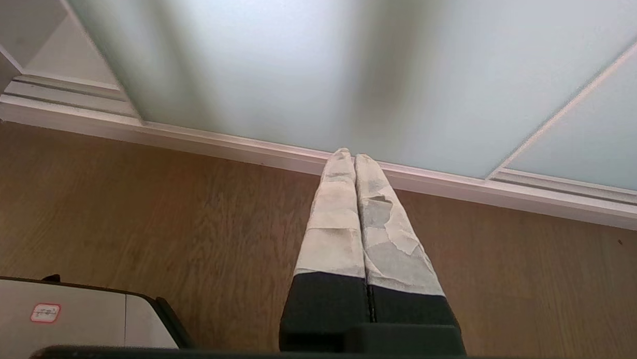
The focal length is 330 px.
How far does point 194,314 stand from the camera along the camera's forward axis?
0.69m

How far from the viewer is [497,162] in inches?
27.67

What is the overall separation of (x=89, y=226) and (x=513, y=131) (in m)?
0.91

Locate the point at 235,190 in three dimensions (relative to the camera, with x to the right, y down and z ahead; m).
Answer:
(-0.204, 0.027, 0.821)

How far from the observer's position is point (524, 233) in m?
0.84

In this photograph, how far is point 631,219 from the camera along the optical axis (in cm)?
84.5

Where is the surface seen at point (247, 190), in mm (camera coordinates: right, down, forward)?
(-175, 27, 824)

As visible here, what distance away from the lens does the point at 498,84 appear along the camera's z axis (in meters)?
0.52

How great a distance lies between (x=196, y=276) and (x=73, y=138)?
49.0 cm

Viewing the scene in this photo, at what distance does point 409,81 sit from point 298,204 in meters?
0.41

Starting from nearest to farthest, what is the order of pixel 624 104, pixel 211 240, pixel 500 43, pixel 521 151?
1. pixel 500 43
2. pixel 624 104
3. pixel 521 151
4. pixel 211 240

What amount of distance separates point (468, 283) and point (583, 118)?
42.0 centimetres

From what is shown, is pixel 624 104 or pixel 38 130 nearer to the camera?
pixel 624 104

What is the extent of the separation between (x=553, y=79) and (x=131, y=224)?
86.1 centimetres

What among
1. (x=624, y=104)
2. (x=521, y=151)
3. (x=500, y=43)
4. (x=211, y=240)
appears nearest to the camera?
(x=500, y=43)

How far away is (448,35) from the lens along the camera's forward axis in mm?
456

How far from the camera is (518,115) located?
0.57 meters

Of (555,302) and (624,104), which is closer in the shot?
(624,104)

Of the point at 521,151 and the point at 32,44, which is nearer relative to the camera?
the point at 521,151

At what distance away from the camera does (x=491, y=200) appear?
0.85 m

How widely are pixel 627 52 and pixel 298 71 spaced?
46.2 cm

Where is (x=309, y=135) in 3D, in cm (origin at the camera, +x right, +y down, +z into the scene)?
(-2.0, -9.8, 73.3)

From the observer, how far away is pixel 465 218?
845mm
